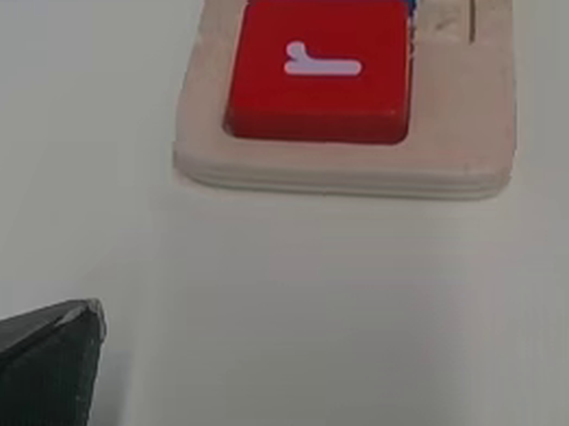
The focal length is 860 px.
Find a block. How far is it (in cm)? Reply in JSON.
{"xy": [322, 61], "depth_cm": 15.2}
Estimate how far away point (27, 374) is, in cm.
8.2
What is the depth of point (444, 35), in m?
0.161
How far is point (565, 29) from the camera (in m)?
0.169
